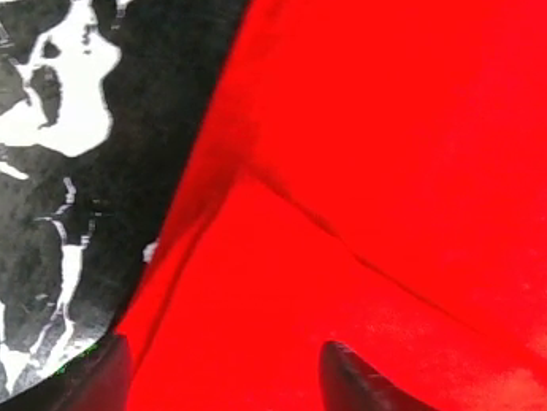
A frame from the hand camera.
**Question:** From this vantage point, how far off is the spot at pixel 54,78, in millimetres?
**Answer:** About 155 mm.

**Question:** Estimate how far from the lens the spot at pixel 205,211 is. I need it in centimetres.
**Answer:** Somewhere near 17.0 cm.

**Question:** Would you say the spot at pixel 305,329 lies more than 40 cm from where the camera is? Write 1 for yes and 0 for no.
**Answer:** 0

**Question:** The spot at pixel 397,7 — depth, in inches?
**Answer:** 7.0 in.

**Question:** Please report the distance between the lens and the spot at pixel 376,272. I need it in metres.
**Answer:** Somewhere near 0.190 m.

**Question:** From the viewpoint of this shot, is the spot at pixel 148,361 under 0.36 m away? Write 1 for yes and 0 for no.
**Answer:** 1

